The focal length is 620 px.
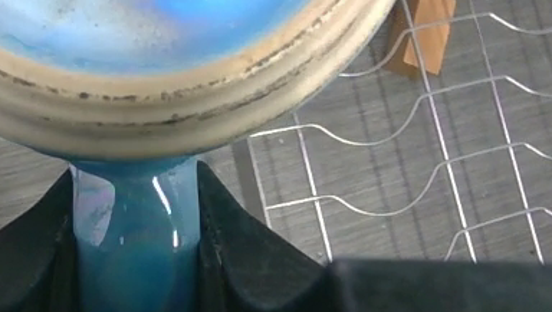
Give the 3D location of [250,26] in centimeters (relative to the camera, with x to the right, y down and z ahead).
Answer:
(-0.3, -1.6, 7.7)

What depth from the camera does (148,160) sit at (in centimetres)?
8.0

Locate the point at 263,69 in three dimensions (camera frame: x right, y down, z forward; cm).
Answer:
(-0.2, -1.0, 7.5)

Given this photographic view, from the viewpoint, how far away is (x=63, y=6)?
0.240 feet

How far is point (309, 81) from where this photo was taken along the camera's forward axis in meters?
0.081

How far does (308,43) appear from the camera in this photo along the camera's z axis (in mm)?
77

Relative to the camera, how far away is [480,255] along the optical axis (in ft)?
1.403

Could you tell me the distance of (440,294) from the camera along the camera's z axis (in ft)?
0.119

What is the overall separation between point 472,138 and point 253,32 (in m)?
0.375

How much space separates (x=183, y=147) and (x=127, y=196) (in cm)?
2.0

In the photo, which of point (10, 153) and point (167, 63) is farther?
point (10, 153)

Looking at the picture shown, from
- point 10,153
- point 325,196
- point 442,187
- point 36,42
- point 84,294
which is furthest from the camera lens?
point 442,187

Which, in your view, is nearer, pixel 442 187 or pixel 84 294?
pixel 84 294

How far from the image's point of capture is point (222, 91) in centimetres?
7.4

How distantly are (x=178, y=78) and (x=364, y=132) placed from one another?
33.8cm

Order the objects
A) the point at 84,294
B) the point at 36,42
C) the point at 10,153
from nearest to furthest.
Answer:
1. the point at 36,42
2. the point at 84,294
3. the point at 10,153

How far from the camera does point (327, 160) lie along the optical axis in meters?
0.394

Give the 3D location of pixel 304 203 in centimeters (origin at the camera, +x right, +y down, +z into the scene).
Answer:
(1.5, 2.8, 38.8)

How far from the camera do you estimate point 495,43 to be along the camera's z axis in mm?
440

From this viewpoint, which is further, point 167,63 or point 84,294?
point 84,294

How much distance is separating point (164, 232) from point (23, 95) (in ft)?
0.114

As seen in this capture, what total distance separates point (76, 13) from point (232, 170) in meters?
0.301

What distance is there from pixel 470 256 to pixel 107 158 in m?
0.377
